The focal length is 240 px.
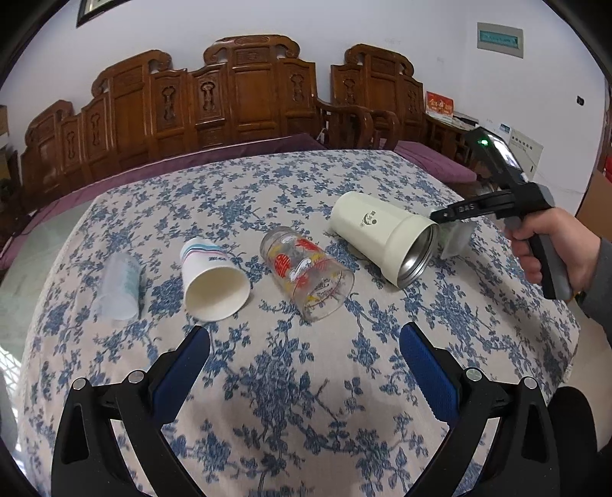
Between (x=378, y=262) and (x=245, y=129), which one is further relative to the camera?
(x=245, y=129)

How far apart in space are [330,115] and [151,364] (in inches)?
44.84

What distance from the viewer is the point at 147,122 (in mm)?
883

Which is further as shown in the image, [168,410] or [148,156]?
[148,156]

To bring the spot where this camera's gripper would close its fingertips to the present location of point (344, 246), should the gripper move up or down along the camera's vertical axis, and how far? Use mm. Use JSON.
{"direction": "up", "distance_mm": 54}

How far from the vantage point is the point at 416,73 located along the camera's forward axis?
3.682 ft

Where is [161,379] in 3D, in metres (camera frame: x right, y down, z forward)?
(-0.052, 0.044, 0.066)

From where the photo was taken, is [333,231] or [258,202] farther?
[258,202]

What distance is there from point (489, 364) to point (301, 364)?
0.737 feet

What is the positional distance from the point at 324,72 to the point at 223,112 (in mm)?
634

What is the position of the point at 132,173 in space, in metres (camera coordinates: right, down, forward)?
(-0.868, -0.432, 0.883)

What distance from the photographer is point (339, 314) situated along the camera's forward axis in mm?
254

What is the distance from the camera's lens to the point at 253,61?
2.958 ft

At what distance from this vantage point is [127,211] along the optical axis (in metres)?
0.408

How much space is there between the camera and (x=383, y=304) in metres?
0.265

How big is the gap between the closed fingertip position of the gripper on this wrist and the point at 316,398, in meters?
0.106

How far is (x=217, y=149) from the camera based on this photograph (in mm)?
1021

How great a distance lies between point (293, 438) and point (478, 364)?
21.8 cm

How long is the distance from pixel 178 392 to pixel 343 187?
47.8 cm

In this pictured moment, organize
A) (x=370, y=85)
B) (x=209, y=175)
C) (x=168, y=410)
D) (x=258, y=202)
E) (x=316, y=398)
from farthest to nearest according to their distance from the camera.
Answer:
(x=370, y=85) → (x=209, y=175) → (x=258, y=202) → (x=316, y=398) → (x=168, y=410)

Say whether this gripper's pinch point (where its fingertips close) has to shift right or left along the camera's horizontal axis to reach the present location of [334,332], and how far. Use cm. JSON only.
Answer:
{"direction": "right", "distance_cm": 3.0}

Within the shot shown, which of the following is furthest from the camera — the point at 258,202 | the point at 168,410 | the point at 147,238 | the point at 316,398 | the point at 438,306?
the point at 258,202

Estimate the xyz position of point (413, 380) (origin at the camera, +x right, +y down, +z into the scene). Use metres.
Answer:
(0.108, 0.120, 0.195)

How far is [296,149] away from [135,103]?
957 mm

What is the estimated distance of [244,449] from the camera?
0.145 metres

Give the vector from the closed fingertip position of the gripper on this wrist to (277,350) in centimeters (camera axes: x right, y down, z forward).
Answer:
(-2.8, 5.5, 8.9)

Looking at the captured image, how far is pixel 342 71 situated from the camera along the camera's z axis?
3.447 ft
